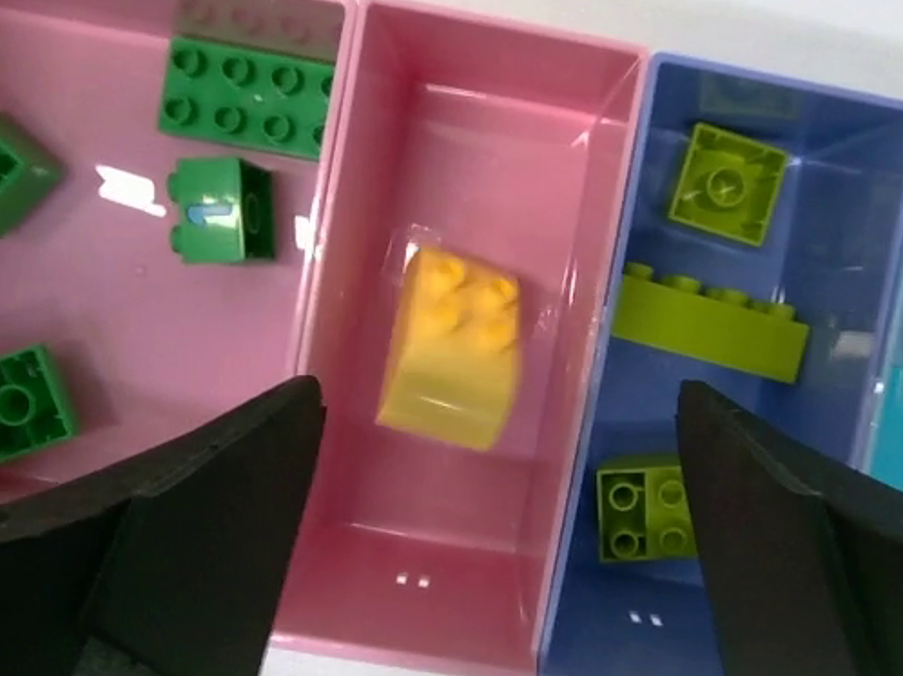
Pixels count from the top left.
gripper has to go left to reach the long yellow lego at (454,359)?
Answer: yes
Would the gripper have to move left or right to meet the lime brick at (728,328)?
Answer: right
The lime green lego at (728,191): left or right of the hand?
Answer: right
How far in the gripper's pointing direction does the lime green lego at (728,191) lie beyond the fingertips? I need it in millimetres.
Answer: 96
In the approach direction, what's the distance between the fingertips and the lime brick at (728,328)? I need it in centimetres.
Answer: 5.4
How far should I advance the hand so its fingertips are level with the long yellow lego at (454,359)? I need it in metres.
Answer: 0.034
